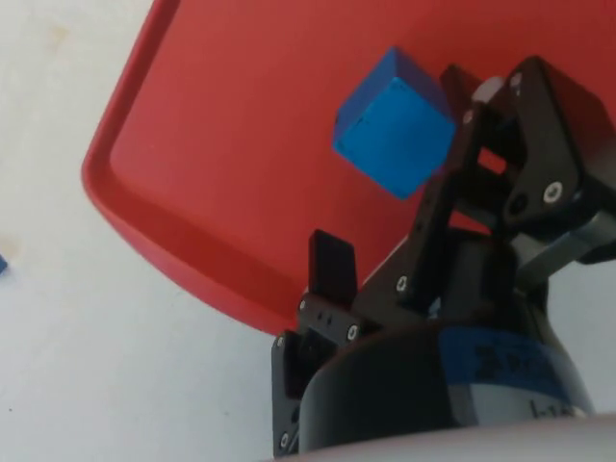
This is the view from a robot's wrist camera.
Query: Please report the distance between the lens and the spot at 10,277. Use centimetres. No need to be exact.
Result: Approximately 45 centimetres.
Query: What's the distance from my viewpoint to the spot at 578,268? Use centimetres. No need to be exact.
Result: 39 centimetres, roughly.
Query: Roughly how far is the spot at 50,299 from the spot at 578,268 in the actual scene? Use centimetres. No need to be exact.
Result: Just about 39 centimetres.
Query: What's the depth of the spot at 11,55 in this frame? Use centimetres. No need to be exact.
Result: Somewhere near 34 centimetres.
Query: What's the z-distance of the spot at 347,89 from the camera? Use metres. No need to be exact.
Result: That's 0.33 metres.
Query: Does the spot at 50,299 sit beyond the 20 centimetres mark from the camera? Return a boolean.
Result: true
